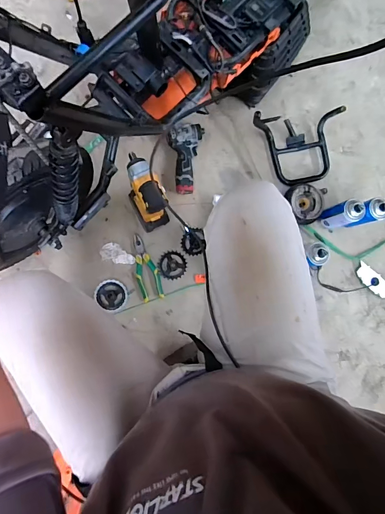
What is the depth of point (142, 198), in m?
0.83
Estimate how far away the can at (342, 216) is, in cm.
96.0
